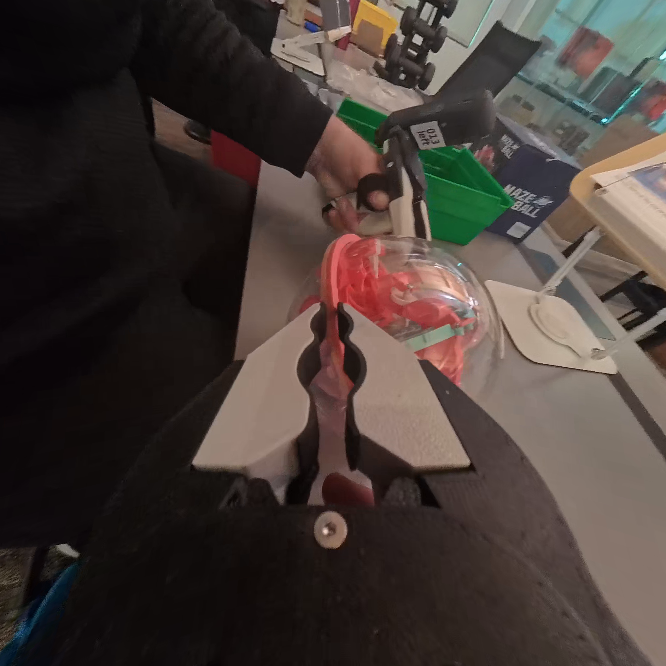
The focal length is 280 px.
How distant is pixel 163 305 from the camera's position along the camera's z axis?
269mm

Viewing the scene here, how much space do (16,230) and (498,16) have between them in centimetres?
602.6

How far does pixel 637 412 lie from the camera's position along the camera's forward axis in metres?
0.431

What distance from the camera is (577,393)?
0.406 meters

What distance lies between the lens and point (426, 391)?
0.083 meters

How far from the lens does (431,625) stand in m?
0.039

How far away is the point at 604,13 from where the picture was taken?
372.3cm

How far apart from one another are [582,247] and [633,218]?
8.7 cm

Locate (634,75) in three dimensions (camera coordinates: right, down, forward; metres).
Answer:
(4.312, -3.673, 4.077)

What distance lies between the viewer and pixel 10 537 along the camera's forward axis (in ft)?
0.720

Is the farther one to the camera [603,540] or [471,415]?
[603,540]

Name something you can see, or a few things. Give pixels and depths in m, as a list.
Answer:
- maze ball (394, 309): 0.156 m
- green bin (456, 192): 0.447 m

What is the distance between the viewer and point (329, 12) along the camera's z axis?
76.7 centimetres

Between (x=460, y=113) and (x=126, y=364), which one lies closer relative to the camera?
(x=126, y=364)

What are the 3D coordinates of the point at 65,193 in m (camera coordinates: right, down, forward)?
(-0.160, -0.083, 0.171)

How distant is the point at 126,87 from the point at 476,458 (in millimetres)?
332

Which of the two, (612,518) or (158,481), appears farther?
(612,518)

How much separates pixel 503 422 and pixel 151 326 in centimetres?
37.9
